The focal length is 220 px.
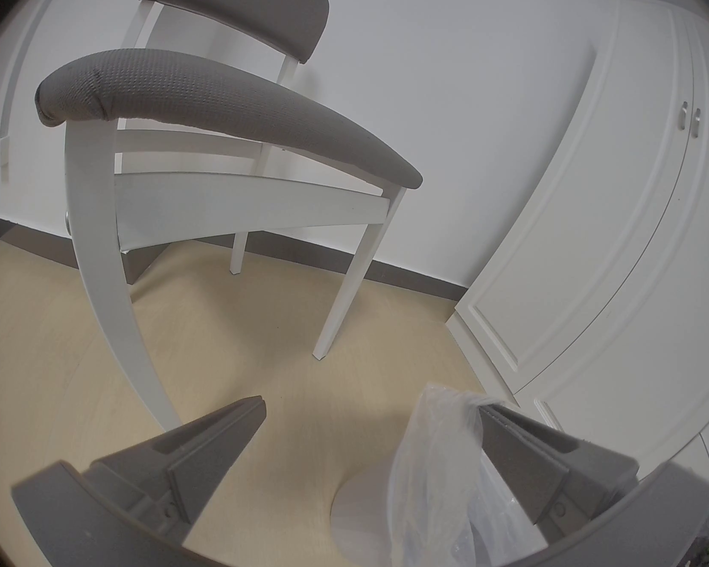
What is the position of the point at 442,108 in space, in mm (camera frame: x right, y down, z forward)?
(279, -570, 569)

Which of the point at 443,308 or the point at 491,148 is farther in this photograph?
the point at 443,308

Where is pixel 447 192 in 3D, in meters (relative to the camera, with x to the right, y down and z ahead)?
(0.345, -0.344, 0.751)

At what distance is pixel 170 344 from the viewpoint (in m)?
0.369

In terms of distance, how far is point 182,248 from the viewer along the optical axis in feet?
2.020

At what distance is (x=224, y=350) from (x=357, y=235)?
57.3 centimetres

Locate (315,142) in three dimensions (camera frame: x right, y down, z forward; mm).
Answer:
(-24, -83, 117)

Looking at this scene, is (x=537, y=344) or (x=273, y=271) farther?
(x=273, y=271)

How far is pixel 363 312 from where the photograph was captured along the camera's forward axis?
72.9cm

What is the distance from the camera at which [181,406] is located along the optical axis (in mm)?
292

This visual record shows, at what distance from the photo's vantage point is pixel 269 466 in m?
0.279

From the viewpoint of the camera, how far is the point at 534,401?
0.448 metres

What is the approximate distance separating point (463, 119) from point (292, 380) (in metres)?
0.924

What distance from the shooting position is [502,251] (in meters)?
0.672

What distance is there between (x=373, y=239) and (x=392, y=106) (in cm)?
51.4

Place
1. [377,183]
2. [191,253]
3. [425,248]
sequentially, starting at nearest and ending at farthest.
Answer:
[377,183] < [191,253] < [425,248]

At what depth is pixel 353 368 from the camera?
52.1 cm

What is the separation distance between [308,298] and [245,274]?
213mm

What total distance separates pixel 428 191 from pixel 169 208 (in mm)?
799

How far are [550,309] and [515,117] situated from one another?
0.712m

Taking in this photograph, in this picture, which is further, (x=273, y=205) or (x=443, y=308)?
(x=443, y=308)

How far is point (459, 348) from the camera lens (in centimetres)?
77.0

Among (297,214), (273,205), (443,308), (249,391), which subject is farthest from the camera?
(443,308)
